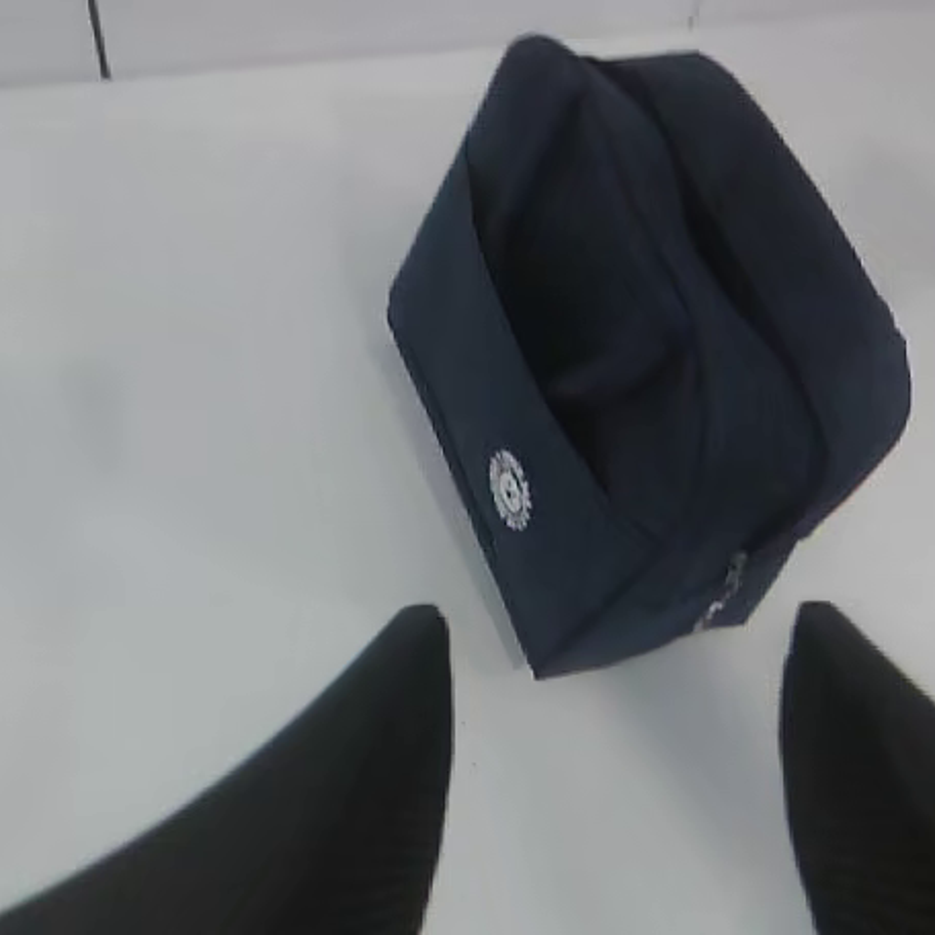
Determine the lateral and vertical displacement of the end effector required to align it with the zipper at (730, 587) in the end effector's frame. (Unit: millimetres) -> Go 52mm right and 150mm down.
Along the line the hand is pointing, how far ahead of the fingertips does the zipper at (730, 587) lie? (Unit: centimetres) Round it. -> That'd be 27cm.
